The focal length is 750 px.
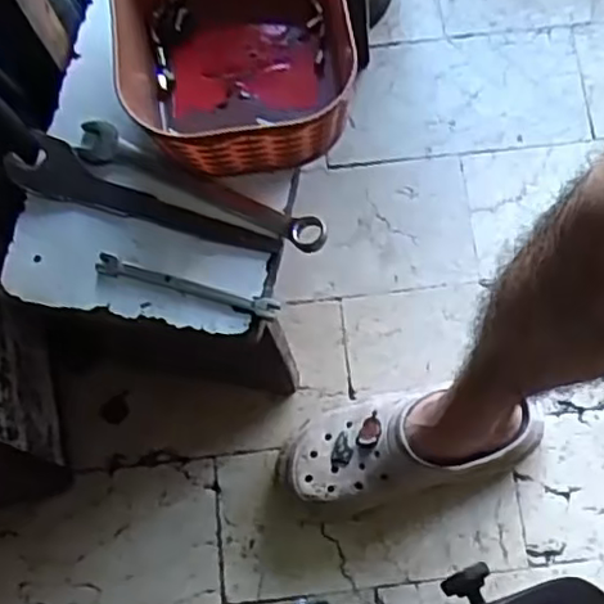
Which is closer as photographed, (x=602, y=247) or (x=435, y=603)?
(x=602, y=247)

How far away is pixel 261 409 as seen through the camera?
774 mm

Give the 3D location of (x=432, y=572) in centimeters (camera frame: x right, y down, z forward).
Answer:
(12.5, 26.1, 68.8)

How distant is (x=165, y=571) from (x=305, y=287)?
322 mm

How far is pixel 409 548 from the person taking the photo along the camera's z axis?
2.299 feet

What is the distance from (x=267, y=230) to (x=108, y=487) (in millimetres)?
343

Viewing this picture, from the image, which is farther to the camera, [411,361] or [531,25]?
[531,25]

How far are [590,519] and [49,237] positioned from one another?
1.773ft

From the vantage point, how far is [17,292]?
0.57 m

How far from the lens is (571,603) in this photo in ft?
1.27

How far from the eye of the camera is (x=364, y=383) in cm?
76.9

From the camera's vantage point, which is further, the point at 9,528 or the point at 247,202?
the point at 9,528

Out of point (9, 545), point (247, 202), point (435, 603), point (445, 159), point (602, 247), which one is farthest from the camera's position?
point (445, 159)

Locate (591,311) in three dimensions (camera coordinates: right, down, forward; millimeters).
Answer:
(142, 4, 356)

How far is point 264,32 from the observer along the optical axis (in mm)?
630

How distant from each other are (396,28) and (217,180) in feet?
1.44

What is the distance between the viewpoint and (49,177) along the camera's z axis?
0.60 meters

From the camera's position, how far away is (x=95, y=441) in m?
0.78

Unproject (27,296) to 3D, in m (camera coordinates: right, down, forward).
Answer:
(-0.193, 0.000, 0.573)

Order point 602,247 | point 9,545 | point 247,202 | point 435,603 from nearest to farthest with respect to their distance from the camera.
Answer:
1. point 602,247
2. point 247,202
3. point 435,603
4. point 9,545

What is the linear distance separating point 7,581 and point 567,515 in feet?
1.80

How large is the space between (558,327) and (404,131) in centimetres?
52.1

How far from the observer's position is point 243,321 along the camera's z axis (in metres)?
0.55
